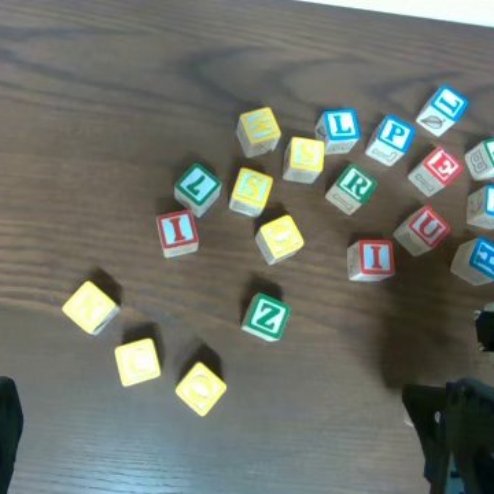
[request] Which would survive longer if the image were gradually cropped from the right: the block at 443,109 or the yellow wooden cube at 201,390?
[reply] the yellow wooden cube
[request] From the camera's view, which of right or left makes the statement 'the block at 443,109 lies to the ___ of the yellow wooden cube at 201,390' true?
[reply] right
